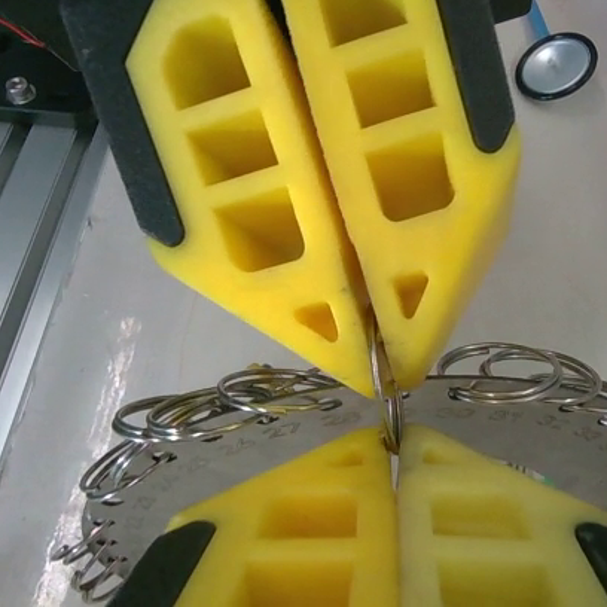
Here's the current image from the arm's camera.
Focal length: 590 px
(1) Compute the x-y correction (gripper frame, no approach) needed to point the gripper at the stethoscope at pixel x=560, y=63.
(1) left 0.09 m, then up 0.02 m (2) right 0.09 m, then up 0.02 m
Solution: (2)
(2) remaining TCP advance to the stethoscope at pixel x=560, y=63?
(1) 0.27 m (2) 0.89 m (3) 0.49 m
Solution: (1)
